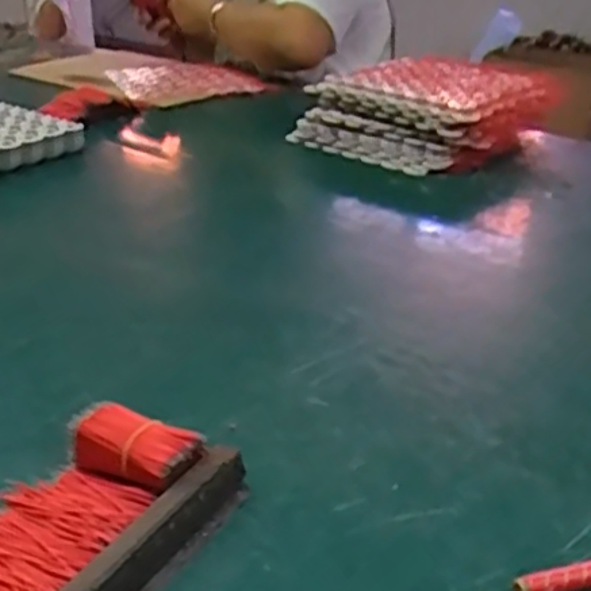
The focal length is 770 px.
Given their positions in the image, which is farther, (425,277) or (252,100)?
(252,100)

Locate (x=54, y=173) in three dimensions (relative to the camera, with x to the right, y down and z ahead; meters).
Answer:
(-0.283, -0.143, 0.905)

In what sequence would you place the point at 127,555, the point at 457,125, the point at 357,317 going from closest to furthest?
the point at 127,555, the point at 357,317, the point at 457,125

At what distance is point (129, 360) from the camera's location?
1.818 feet

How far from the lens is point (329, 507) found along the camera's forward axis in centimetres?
40.8

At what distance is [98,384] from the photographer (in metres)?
0.52

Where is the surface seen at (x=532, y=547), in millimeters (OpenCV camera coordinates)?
(120, 128, 389)

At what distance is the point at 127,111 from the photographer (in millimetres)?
1185

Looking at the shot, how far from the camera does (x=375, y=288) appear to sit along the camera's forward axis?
65.3cm

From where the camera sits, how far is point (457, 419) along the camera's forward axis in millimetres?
485

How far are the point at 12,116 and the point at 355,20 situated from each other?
66.0cm

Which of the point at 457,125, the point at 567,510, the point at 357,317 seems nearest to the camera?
the point at 567,510

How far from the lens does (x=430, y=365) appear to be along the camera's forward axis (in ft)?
1.77

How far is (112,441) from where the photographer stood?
416mm

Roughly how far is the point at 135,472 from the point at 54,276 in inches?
11.61

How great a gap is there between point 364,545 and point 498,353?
22.3 cm

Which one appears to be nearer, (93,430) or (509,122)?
(93,430)

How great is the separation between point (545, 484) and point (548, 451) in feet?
0.11

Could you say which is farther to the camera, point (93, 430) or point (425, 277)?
point (425, 277)

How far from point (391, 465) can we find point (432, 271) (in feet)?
0.87

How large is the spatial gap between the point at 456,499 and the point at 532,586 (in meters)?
0.07

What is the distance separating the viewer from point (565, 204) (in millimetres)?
833

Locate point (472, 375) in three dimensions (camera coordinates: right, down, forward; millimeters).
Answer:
(122, 55, 530)
